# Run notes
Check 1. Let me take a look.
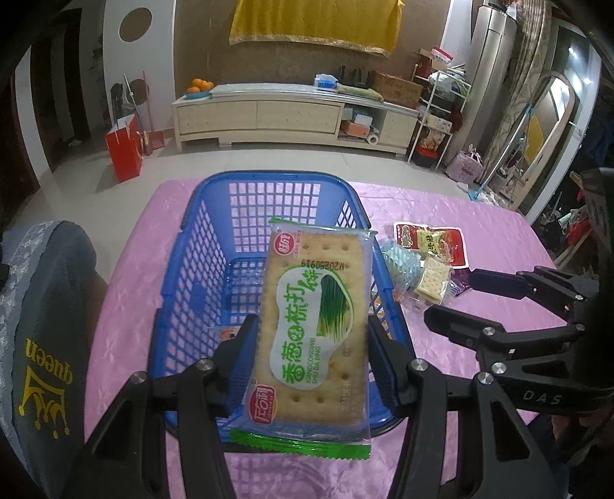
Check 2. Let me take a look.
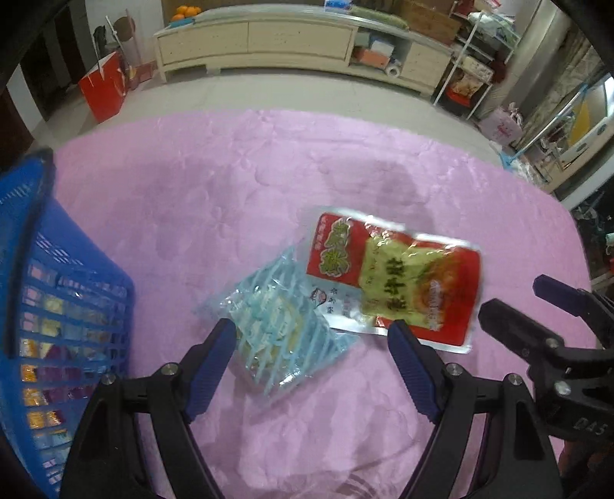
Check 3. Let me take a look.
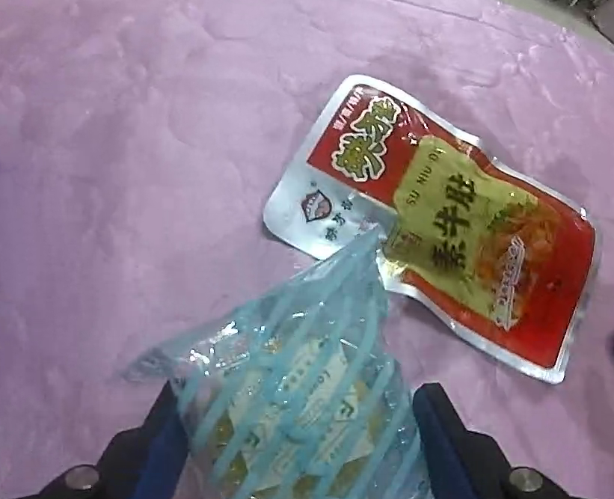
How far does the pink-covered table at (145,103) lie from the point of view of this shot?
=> 18.3 cm
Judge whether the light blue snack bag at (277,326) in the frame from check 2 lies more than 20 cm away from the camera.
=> no
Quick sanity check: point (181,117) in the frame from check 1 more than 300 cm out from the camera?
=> no
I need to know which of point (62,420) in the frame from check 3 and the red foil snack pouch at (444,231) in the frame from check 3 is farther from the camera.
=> the red foil snack pouch at (444,231) in the frame from check 3
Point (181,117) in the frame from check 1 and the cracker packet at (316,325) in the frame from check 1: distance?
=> 159.5 cm
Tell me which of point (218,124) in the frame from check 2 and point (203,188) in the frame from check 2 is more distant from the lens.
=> point (218,124) in the frame from check 2
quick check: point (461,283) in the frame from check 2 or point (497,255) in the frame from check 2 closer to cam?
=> point (461,283) in the frame from check 2
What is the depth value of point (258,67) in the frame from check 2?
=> 99.1 cm
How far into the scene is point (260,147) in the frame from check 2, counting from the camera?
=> 20.4 cm
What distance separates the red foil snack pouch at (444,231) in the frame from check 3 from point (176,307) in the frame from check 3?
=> 10.1 cm
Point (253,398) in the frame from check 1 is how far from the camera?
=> 8.1 cm
